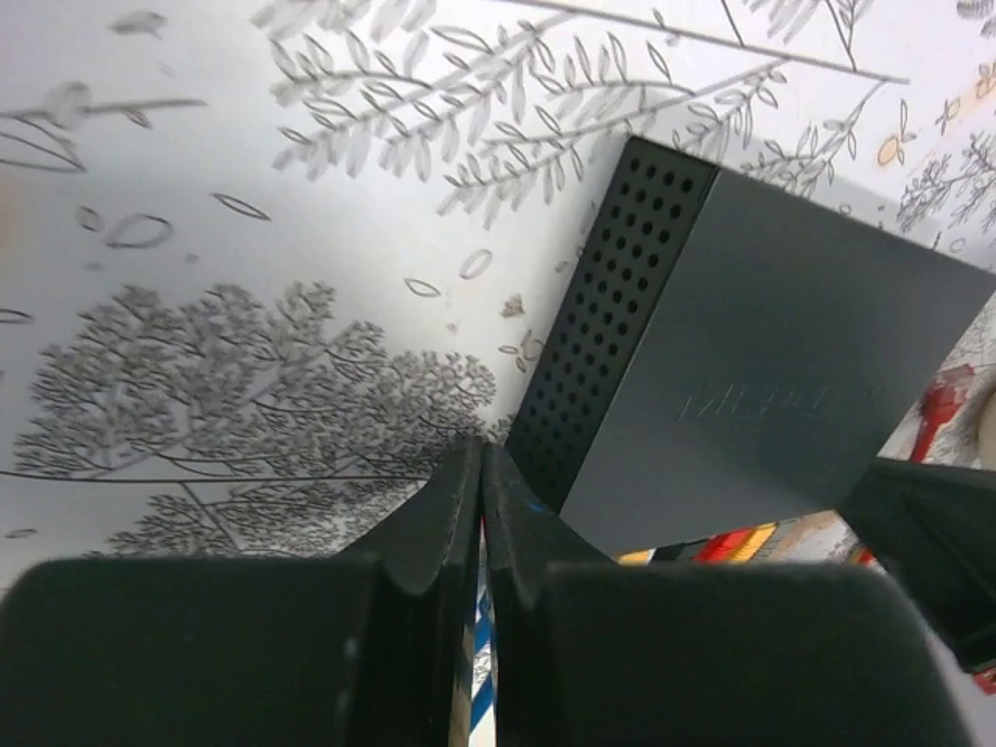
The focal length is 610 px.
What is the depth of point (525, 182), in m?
0.12
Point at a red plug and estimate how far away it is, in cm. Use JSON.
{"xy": [945, 396], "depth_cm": 30.3}
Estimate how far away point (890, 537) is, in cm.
24.6
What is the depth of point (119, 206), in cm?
8.8
